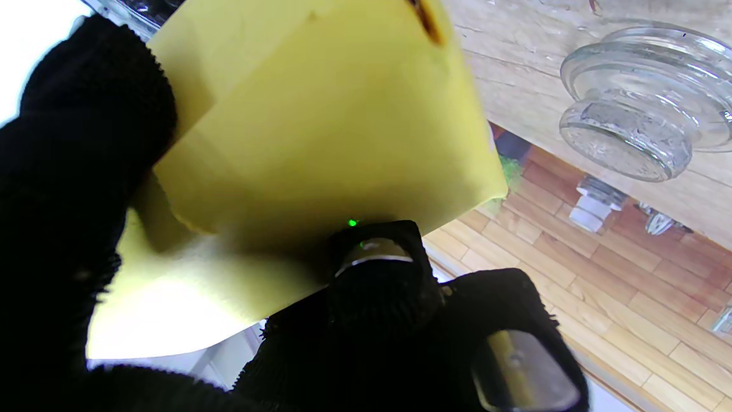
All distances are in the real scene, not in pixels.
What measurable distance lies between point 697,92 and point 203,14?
0.643ft

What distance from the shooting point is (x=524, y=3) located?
8.09 inches

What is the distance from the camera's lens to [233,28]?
0.074 metres

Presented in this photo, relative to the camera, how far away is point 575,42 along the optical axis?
0.212 m

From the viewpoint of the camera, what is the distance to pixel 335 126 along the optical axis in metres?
0.077

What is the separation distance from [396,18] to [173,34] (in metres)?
0.054

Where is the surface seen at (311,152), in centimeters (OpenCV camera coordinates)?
(-1.3, -1.2, 8.0)

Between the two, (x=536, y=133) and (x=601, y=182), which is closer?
(x=536, y=133)

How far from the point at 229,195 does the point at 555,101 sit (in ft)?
1.004

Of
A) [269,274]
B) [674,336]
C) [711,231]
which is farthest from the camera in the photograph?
[674,336]

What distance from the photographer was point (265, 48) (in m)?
0.069

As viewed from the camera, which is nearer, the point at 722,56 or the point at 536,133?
the point at 722,56

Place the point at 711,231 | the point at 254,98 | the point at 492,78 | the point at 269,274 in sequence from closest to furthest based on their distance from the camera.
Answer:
the point at 254,98 → the point at 269,274 → the point at 492,78 → the point at 711,231

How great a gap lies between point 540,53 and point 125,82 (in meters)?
0.257

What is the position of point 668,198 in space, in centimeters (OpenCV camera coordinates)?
(30.0, -0.7, 35.1)

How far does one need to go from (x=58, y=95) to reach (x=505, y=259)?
566 mm

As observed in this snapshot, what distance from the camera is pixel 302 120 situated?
0.075m

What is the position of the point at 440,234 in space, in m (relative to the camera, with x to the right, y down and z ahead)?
(0.123, 0.049, 0.583)

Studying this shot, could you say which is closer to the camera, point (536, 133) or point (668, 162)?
point (668, 162)

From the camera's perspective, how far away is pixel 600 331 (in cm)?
49.5

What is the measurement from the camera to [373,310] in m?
0.069

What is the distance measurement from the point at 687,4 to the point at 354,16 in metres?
0.161

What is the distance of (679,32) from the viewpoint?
0.157m
